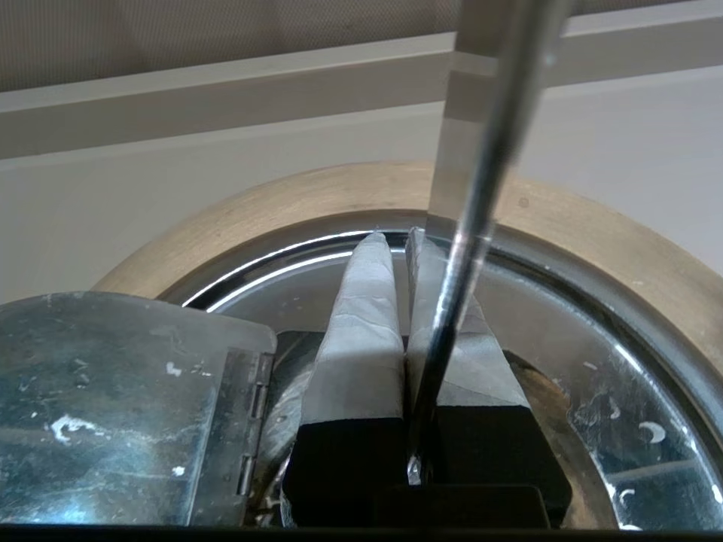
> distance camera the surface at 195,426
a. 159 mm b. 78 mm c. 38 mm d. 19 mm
a
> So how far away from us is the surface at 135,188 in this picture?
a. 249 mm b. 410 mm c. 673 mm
a
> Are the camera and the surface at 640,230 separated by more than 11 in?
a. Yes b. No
b
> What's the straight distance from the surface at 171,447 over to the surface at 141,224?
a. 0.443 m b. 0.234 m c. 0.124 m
c
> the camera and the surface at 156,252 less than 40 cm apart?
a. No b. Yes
b
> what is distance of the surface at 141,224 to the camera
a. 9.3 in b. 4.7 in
a
